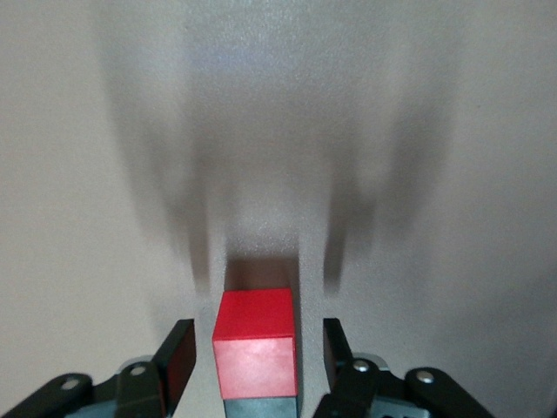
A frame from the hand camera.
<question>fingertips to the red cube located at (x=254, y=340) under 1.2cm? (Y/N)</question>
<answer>N.</answer>
